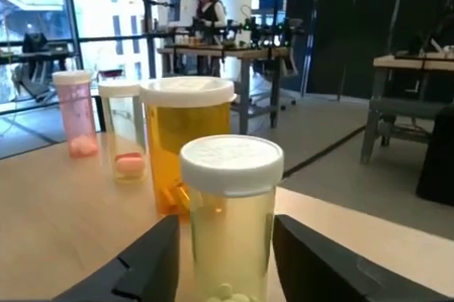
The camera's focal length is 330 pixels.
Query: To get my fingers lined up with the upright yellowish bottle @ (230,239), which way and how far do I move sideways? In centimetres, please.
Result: left 0.3
